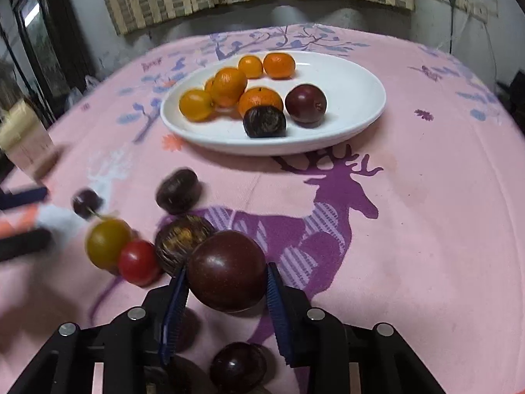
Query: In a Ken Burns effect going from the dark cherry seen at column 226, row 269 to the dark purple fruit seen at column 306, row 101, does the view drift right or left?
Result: right
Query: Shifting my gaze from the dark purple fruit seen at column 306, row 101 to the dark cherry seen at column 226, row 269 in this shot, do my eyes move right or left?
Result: left
